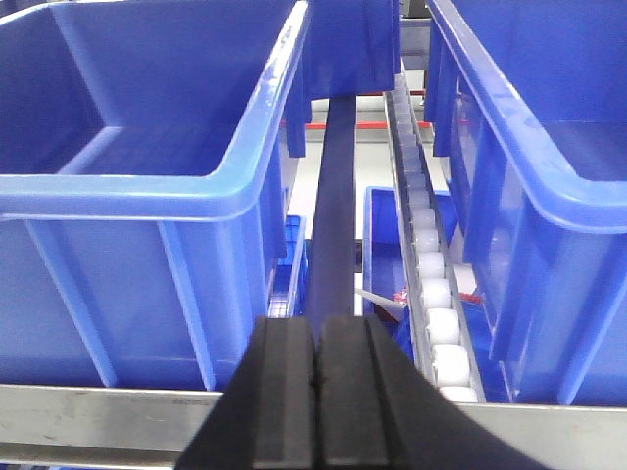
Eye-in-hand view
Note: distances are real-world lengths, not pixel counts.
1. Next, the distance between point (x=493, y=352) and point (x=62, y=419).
11.3 inches.
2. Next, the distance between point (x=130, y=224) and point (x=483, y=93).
9.0 inches.
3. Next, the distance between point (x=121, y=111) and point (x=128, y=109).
0.4 inches.
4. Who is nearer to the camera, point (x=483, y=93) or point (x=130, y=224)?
Point (x=130, y=224).
